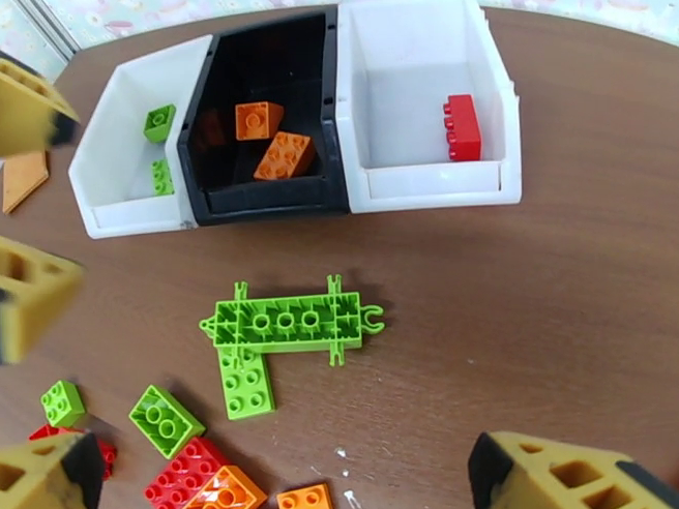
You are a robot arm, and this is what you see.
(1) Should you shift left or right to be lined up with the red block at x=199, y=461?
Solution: With respect to the fingers, the red block at x=199, y=461 is located on the left.
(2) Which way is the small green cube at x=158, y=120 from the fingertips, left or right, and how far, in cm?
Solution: For the fingers to line up with the small green cube at x=158, y=120, the hand should shift 14.6 cm to the left.
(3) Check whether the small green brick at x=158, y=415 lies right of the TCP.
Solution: No
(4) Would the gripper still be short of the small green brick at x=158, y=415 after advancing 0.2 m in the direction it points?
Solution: No
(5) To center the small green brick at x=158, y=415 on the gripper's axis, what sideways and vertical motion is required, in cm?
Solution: The in-plane displacement from the gripper axis to the small green brick at x=158, y=415 amounts to 10.3 cm to the left and 15.5 cm down.
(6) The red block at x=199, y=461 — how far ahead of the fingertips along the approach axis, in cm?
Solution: The axial distance from the jaws to the red block at x=199, y=461 is 10.5 cm.
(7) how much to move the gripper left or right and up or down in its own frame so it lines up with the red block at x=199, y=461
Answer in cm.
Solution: To line the gripper up with the red block at x=199, y=461 in its own frame, it should move 6.7 cm to the left and 15.8 cm down.
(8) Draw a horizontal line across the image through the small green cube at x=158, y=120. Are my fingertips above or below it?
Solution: In the image, the fingertips are below the small green cube at x=158, y=120.
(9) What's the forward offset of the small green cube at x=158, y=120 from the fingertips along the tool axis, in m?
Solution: Along where the gripper points, the separation between its tips and the small green cube at x=158, y=120 is 0.377 m.
